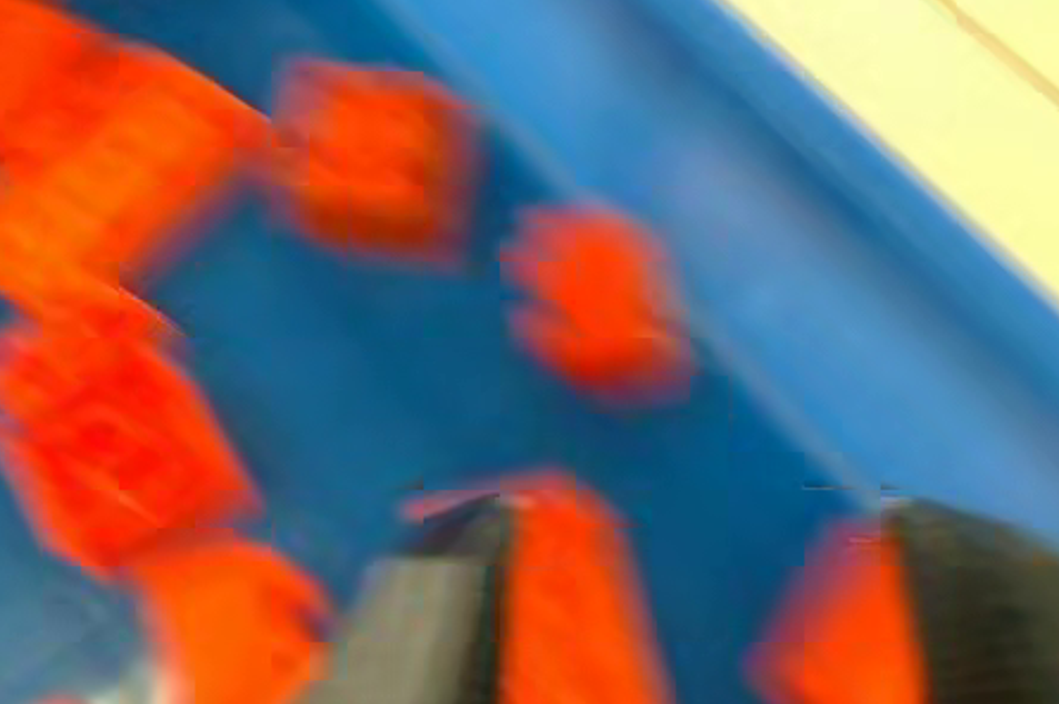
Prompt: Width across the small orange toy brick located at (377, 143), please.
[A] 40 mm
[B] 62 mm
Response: [A] 40 mm

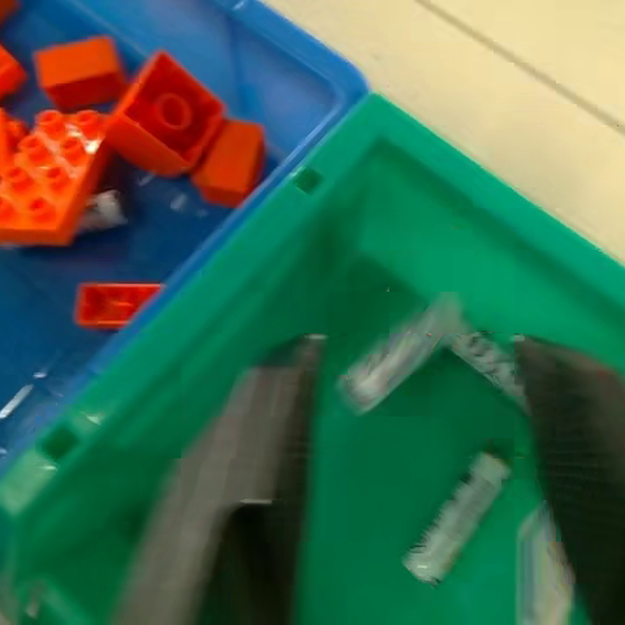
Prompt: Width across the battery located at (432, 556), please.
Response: 13 mm

